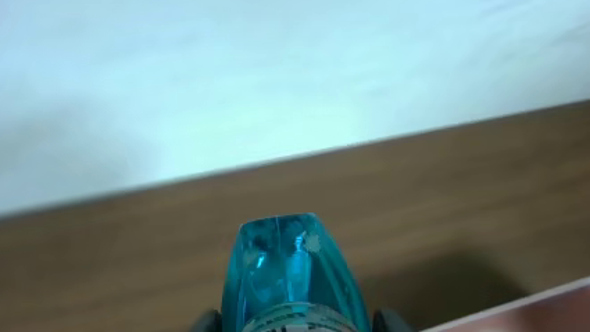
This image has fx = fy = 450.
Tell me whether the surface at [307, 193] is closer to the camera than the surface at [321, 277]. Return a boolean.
False
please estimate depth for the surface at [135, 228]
Roughly 46 cm
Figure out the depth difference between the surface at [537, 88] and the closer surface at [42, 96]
Roughly 18 cm
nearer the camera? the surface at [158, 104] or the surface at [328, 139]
The surface at [158, 104]
